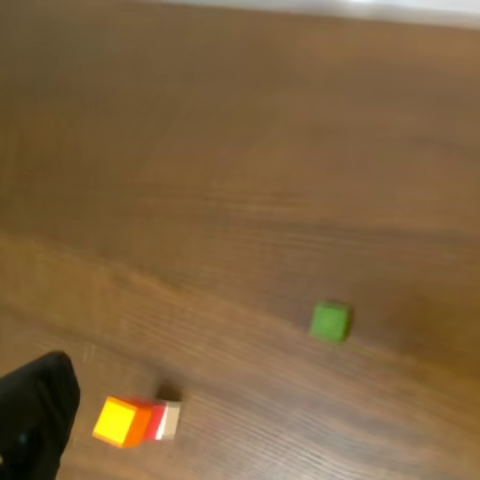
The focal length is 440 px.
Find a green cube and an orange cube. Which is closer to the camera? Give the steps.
Green cube: at (330, 320), depth ~ 36.6 cm
Orange cube: at (119, 420), depth ~ 31.3 cm
Compare the depths: 31.3 < 36.6
Closer: orange cube
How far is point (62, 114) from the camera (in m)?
0.561
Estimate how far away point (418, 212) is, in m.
0.419
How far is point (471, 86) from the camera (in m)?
0.463
